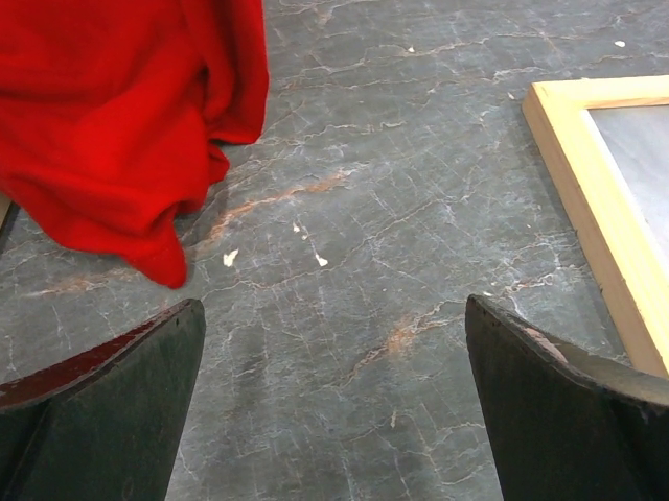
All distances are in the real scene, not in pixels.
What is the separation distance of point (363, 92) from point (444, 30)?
0.10 m

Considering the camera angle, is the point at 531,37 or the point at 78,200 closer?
the point at 78,200

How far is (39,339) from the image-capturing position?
214 millimetres

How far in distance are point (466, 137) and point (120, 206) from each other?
0.665ft

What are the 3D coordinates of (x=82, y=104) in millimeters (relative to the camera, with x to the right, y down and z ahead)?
(-124, -72, 222)

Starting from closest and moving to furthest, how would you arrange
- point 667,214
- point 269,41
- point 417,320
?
point 417,320, point 667,214, point 269,41

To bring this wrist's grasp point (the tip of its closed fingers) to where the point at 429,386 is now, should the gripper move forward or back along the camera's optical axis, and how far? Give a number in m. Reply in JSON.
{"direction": "forward", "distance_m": 0.053}

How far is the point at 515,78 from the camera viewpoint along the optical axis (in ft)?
1.02

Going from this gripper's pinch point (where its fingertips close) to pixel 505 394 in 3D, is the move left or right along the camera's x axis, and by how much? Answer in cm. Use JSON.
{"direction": "right", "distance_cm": 4.4}

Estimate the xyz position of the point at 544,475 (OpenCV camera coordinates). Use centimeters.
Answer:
(4.3, 4.7, 9.2)

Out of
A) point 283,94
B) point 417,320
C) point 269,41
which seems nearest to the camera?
point 417,320

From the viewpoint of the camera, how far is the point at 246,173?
0.27 m

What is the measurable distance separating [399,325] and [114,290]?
0.469 ft

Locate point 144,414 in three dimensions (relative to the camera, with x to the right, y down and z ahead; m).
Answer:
(-0.043, 0.037, 0.102)

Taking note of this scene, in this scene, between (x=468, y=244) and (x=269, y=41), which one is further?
(x=269, y=41)

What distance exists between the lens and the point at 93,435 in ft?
0.26

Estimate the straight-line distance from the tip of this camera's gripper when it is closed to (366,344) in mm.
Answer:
70

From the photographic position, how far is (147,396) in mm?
103

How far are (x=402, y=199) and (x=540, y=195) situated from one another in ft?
0.26

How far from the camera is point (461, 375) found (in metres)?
0.20

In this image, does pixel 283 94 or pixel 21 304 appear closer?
pixel 21 304

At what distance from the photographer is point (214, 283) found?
0.23m

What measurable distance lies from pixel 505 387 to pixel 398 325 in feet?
0.34

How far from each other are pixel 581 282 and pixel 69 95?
27.4 centimetres

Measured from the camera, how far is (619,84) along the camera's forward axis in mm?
279

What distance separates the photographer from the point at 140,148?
20.9cm

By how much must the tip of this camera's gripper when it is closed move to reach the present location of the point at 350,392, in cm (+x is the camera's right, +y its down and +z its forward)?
(0.8, 4.4, 5.1)
